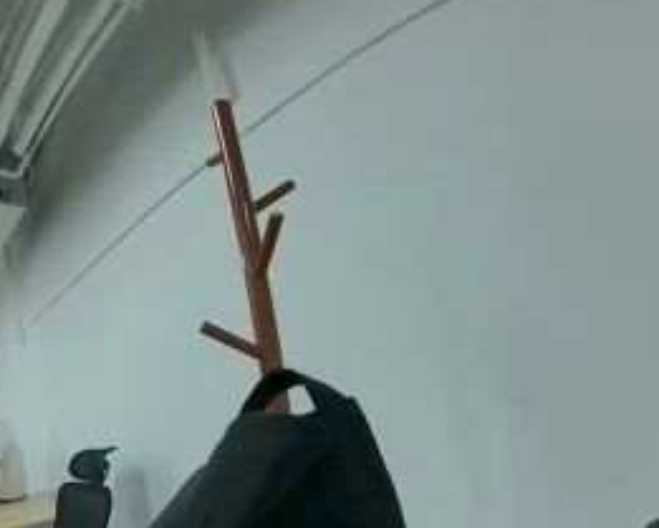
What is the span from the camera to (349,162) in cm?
109.3

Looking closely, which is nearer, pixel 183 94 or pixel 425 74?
pixel 425 74

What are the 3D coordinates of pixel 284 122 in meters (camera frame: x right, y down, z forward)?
(-0.124, -0.445, 1.232)

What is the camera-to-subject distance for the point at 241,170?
0.57m

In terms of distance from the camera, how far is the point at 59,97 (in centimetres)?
144.7

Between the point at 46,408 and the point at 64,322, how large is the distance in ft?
2.36

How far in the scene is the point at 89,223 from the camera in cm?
182.7

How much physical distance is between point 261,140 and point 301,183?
24.2 centimetres

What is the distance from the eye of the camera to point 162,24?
1.68 meters

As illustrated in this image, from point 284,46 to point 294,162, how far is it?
0.43 metres

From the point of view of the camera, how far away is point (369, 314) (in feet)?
3.26

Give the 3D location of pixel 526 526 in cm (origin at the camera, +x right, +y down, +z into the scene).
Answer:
(46.1, 50.9, 70.9)

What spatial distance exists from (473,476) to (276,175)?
3.186 ft

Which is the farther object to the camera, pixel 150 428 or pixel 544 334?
pixel 150 428

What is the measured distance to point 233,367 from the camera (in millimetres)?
1205

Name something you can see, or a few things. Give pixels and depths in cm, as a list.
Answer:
- rack (248, 241): 52.5 cm

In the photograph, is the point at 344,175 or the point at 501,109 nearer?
the point at 501,109

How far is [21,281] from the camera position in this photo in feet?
7.81
